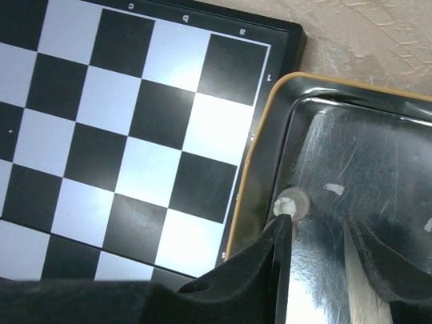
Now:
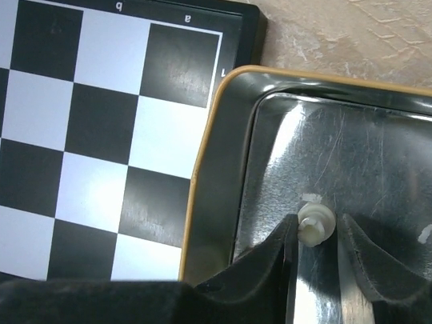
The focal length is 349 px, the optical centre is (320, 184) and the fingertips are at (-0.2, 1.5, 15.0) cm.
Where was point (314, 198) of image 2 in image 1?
[337, 188]
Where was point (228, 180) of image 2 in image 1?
[267, 168]
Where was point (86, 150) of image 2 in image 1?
[146, 135]
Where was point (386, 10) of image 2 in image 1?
[406, 34]
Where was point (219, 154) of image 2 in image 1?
[265, 145]
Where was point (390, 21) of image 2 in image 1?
[410, 43]
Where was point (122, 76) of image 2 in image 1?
[183, 76]
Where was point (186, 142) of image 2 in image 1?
[232, 134]
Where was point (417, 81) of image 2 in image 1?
[429, 94]
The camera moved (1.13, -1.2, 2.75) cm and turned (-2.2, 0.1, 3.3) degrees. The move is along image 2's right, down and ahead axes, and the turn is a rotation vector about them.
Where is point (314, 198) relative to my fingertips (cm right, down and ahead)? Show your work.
Match in image 1: (337, 188)
Lens distortion: small
With the camera's turn undone = (337, 188) rotated by (2.2, -0.1, -3.3) degrees = (336, 174)
Disparity in y = 174 − 198 = -24 px
Pixels from centre = 174 − 184 = -10 px
Depth = (focal length × move down − pixels from centre × move ahead) / disparity = (349 × (-1.2) − (-10) × 2.75) / (-24) = (-418.8 − (-27.5)) / (-24) = -391.3 / (-24) = 16.3 cm
Right of the camera = (x − centre x) × depth / focal length = (314 − 320) × 16.3 / 349 = -0.3 cm
Down from the camera = (y − centre y) × depth / focal length = (198 − 184) × 16.3 / 349 = 0.7 cm
From the fingertips = (right, down, depth) − fingertips = (-0.3, 0.7, 16.3) − (-0.2, 1.5, 15.0) = (-0.1, -0.8, 1.3) cm
Between the fingers? no
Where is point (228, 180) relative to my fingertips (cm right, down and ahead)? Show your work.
Match in image 1: (267, 168)
Lens distortion: small
With the camera's turn undone = (267, 168) rotated by (2.2, -0.1, -3.3) degrees = (265, 158)
Disparity in x = 265 − 228 = 37 px
Pixels from centre = 265 − 320 = -55 px
Depth = (focal length × move right − pixels from centre × move ahead) / disparity = (349 × 1.13 − (-55) × 2.75) / 37 = (394.37 − (-151.25)) / 37 = 545.62 / 37 = 14.7 cm
Right of the camera = (x − centre x) × depth / focal length = (228 − 320) × 14.7 / 349 = -3.9 cm
Down from the camera = (y − centre y) × depth / focal length = (180 − 184) × 14.7 / 349 = -0.2 cm
From the fingertips = (right, down, depth) − fingertips = (-3.9, -0.2, 14.7) − (-0.2, 1.5, 15.0) = (-3.7, -1.7, -0.3) cm
Between the fingers? maybe
